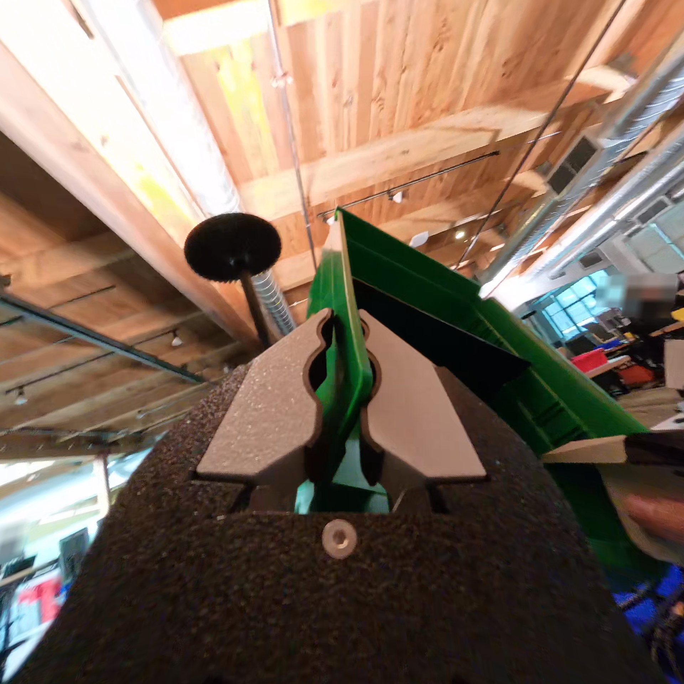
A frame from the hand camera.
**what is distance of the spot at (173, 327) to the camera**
417 cm

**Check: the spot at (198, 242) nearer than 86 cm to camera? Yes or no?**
no

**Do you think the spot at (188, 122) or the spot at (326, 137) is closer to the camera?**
the spot at (188, 122)

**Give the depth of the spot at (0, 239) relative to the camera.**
228 cm

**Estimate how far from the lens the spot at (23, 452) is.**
476 cm

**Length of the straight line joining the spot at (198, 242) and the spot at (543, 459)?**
123 cm

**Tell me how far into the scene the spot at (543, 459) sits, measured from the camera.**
22 cm

